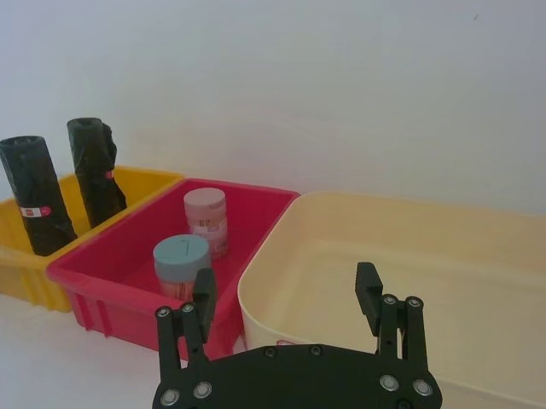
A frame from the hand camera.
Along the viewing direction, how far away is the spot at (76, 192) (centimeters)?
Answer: 50.8
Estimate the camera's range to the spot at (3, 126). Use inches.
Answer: 27.0
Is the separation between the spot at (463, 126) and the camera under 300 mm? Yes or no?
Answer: No.
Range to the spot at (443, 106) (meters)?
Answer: 0.408
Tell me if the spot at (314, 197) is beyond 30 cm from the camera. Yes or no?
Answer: Yes.
